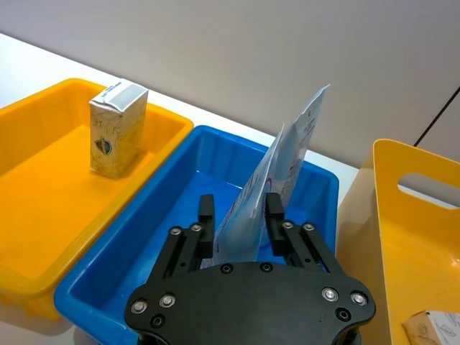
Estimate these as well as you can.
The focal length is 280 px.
- Please report the distance between the lens and the yellow bin at (43, 180). Answer in meters. Just the number.
= 0.308
- Next: overall length of the small beige carton at (117, 129). Answer in meters. Just the number.
= 0.113
- distance the small beige carton at (117, 129) and the blue bin at (154, 215)
Answer in meters. Just the number.
= 0.091
